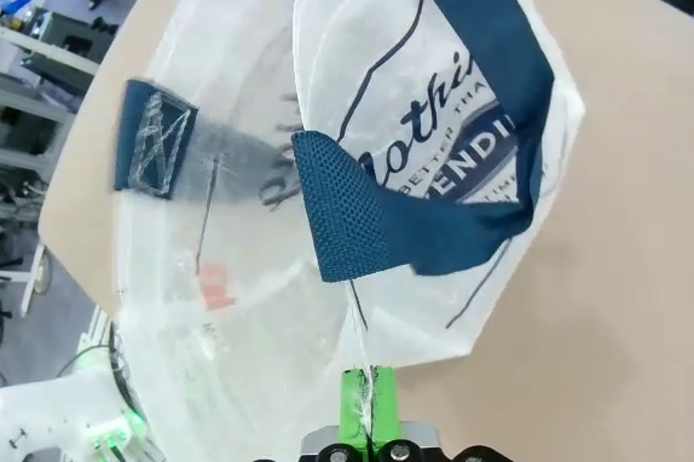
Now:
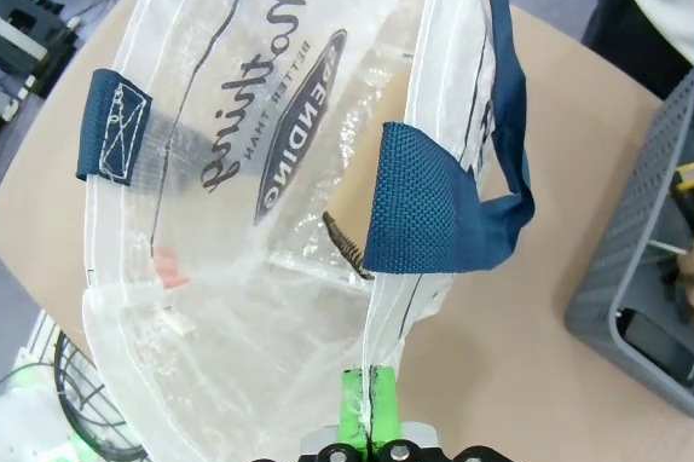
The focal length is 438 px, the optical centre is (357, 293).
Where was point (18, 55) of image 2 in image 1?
[79, 76]
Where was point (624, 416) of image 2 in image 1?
[649, 364]
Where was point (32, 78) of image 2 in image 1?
hidden
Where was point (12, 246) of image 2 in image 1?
[59, 240]
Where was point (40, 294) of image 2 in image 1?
[82, 278]
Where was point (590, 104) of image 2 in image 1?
[570, 13]
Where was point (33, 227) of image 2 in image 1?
[74, 221]
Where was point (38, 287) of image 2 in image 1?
[80, 272]
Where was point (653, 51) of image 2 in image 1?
out of view
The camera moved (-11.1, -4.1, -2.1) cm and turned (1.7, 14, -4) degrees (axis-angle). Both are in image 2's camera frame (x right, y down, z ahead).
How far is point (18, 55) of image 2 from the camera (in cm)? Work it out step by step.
In image 1: (79, 76)
Lens distortion: too large to triangulate
Depth by eye ≈ 144.4 cm
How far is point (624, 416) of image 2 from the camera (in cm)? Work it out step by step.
In image 1: (649, 364)
Lens distortion: too large to triangulate
Depth by eye ≈ 36.7 cm
